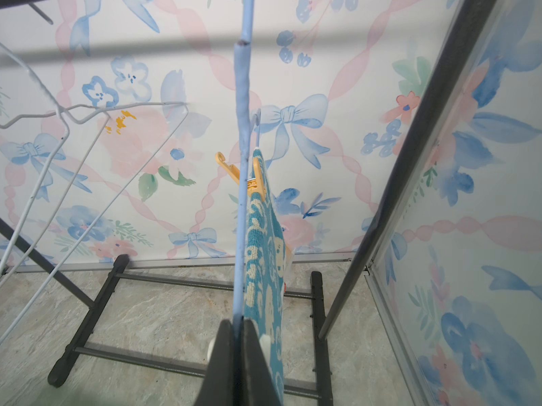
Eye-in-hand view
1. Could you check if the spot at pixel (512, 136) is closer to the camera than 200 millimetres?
no
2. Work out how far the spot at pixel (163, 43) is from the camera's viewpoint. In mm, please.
It's 357 millimetres away.
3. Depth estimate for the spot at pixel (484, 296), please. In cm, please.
The camera is 38.3 centimetres from the spot at pixel (484, 296).
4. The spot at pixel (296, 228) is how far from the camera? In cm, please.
Roughly 64.7 centimetres from the viewpoint.
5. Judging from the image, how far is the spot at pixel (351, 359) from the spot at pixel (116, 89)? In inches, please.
27.3 inches
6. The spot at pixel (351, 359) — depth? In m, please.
0.511 metres, roughly.
